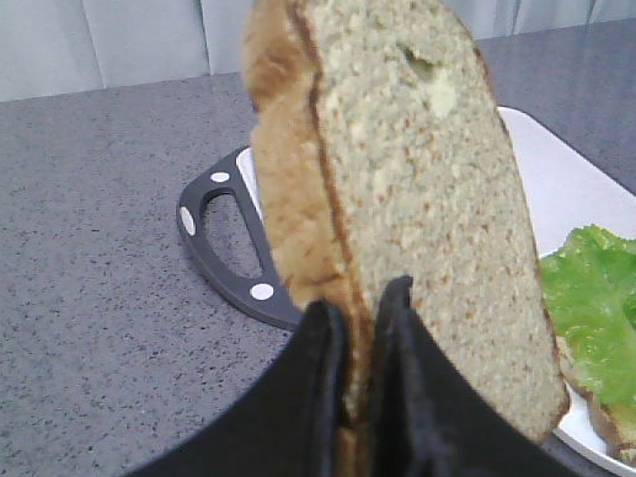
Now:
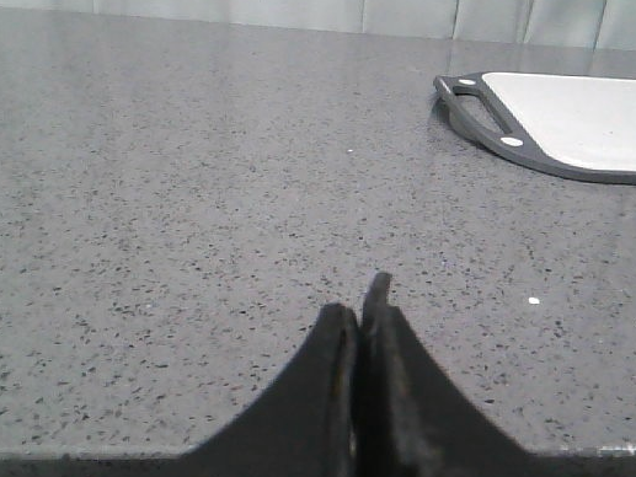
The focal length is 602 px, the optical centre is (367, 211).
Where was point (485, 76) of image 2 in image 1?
[239, 159]
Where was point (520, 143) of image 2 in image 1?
[271, 291]
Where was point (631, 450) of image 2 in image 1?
out of view
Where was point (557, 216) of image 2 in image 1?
hidden
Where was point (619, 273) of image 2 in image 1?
out of view
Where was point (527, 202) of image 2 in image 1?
hidden
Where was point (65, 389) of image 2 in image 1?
out of view
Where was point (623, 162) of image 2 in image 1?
hidden
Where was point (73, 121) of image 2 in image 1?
out of view
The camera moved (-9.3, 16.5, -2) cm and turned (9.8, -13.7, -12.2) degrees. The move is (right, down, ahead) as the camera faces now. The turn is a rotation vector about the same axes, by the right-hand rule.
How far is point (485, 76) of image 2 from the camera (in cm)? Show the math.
Same point in image 1: (239, 159)
Lens distortion: small
Without the rotation = (239, 159) rotated by (-9.8, 13.7, 12.2) degrees = (387, 252)
Disparity in y = 252 - 76 = 176 px
Pixels from centre = 252 - 211 = 41 px
Depth = (focal length * move down - pixels from centre * move ahead) / disparity = (602 * 16.5 - 41 * (-2)) / 176 = (9933 - (-82)) / 176 = 10015 / 176 = 56.9 cm
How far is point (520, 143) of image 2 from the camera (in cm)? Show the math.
Same point in image 1: (271, 291)
Lens distortion: small
Without the rotation = (271, 291) rotated by (-9.8, 13.7, 12.2) degrees = (388, 390)
Disparity in y = 390 - 143 = 247 px
Pixels from centre = 390 - 211 = 179 px
Depth = (focal length * move down - pixels from centre * move ahead) / disparity = (602 * 16.5 - 179 * (-2)) / 247 = (9933 - (-358)) / 247 = 10291 / 247 = 41.7 cm
